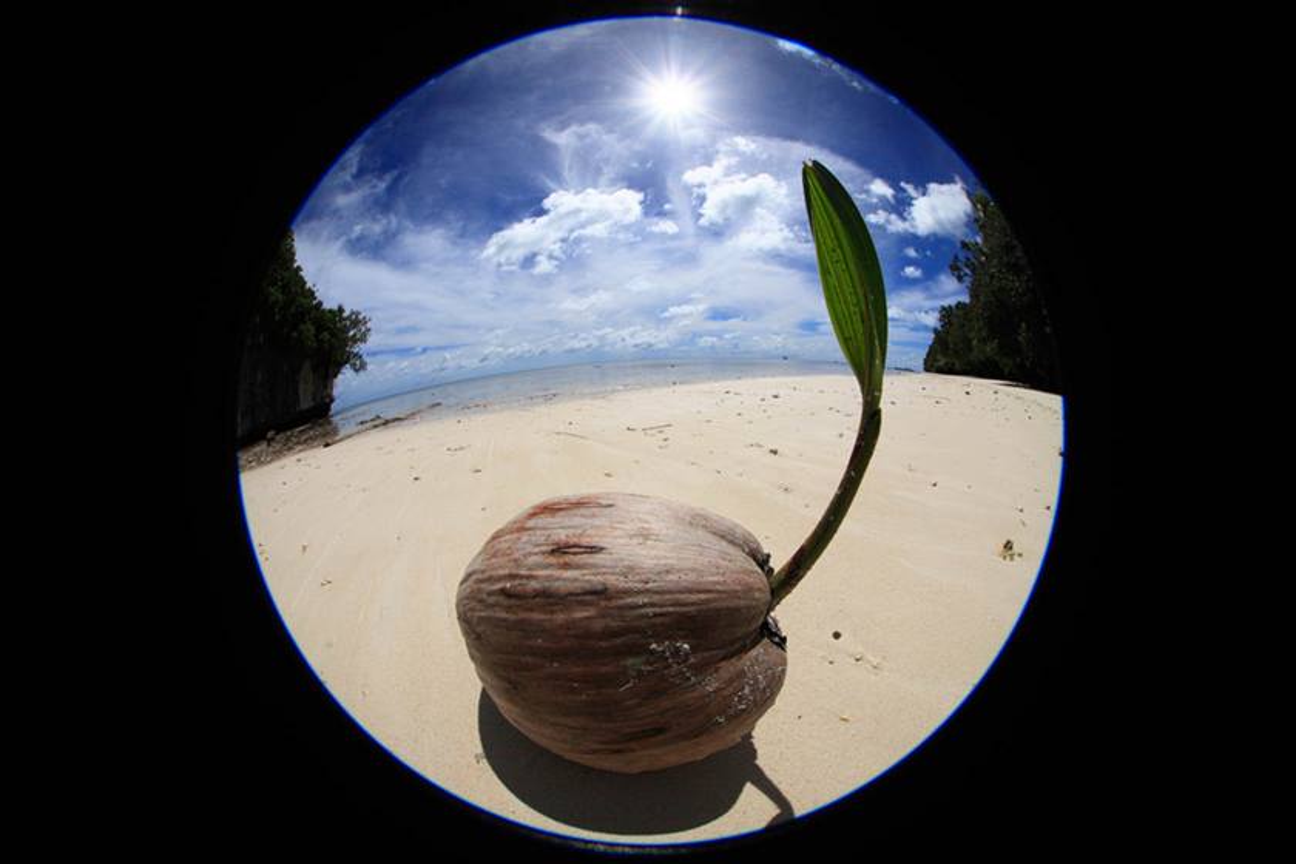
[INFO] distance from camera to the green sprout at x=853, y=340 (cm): 51.7
